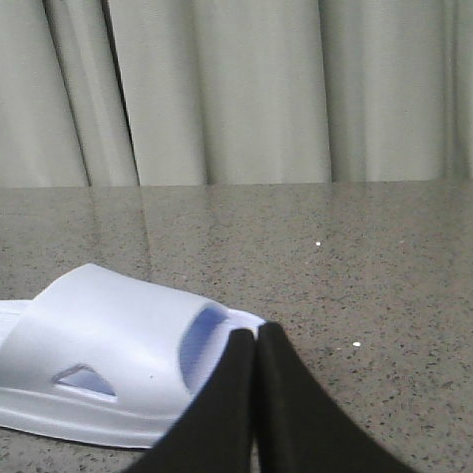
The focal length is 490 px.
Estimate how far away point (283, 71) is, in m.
0.598
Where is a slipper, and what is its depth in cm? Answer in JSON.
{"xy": [97, 361], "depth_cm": 22.8}
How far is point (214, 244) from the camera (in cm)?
46.2
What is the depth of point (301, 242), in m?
0.449
